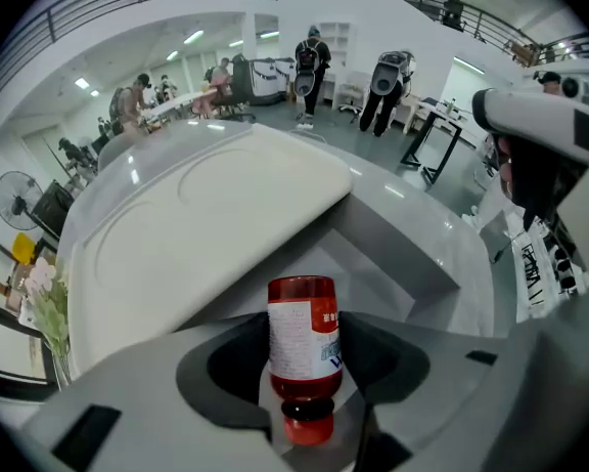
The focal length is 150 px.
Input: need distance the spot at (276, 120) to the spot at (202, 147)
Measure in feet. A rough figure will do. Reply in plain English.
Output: Straight-line distance, the spot at (276, 120) to the spot at (202, 147): 9 ft.
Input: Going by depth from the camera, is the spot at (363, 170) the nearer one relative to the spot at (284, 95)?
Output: Yep.
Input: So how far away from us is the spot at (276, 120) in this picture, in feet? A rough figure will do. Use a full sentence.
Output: Along the camera's viewing axis, the spot at (276, 120) is 8 ft out.
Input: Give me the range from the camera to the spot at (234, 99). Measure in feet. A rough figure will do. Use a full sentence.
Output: Relative to the camera, the spot at (234, 99) sits at a depth of 6 ft.
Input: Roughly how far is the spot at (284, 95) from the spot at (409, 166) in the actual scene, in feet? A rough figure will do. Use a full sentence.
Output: The vector from the spot at (284, 95) to the spot at (409, 166) has a length of 12 ft.
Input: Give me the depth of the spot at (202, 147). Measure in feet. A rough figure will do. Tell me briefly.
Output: The spot at (202, 147) is at a depth of 1 ft.
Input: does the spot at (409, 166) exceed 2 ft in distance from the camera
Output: Yep.
